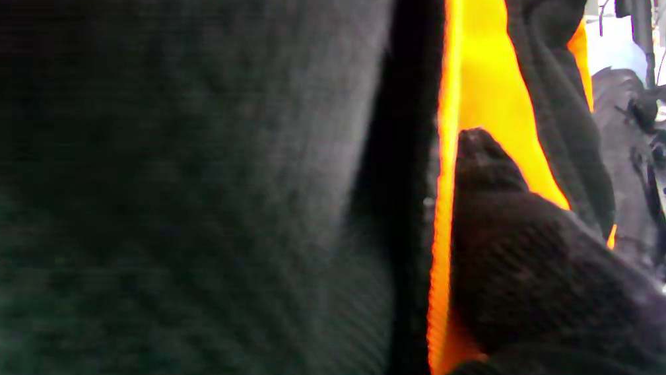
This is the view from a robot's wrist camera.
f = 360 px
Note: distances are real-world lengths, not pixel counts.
Q: Calculate the distance from point (255, 33) to point (114, 26).
A: about 2.6 centimeters
Q: Could you estimate how far point (114, 26) is from the camera?
A: about 6.4 centimeters
Q: Estimate the camera's range to point (501, 331).
A: about 8.9 centimeters
Q: How far off is point (286, 371) from whoever took this picture?
A: about 7.2 centimeters
Q: Compute the depth of point (83, 115) in camera coordinates.
A: about 6.3 centimeters
Q: what is distance between point (501, 331) and point (249, 37)
A: about 8.8 centimeters
Q: Compute the depth of point (249, 37) in camera coordinates.
A: about 7.2 centimeters
Q: Judging from the image, how far is point (278, 158) from point (286, 371)?
A: about 4.3 centimeters
